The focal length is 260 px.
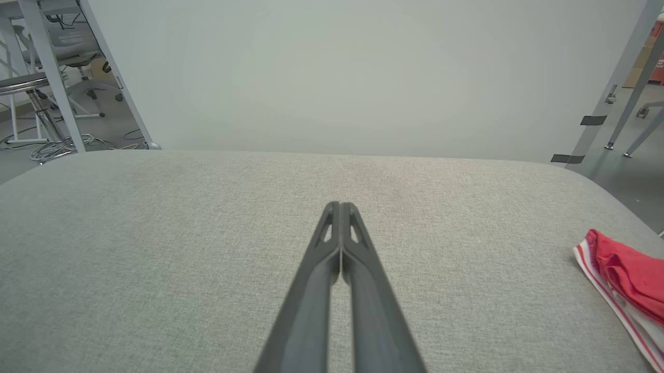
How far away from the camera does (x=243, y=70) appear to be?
0.63 meters

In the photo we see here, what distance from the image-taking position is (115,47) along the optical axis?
26.69 inches

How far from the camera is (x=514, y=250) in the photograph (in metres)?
0.26

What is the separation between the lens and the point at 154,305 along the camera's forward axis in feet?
0.74

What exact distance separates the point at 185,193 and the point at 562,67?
0.71 meters

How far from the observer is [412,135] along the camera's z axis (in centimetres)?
62.9

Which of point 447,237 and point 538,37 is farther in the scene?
point 538,37

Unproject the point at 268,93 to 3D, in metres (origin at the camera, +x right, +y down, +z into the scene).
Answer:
(-0.158, -0.236, 0.653)

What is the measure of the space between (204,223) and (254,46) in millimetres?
469

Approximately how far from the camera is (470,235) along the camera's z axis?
0.28 metres

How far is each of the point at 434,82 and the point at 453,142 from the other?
15.7 cm

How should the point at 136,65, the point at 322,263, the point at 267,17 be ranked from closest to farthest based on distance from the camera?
the point at 322,263 → the point at 267,17 → the point at 136,65

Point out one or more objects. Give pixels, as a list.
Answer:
- garment (624,282)

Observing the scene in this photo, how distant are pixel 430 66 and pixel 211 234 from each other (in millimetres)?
524

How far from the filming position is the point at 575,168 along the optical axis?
1.917ft

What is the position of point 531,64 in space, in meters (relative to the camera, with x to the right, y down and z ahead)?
(0.397, -0.238, 0.484)

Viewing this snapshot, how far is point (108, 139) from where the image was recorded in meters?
1.61

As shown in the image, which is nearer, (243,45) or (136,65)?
(243,45)
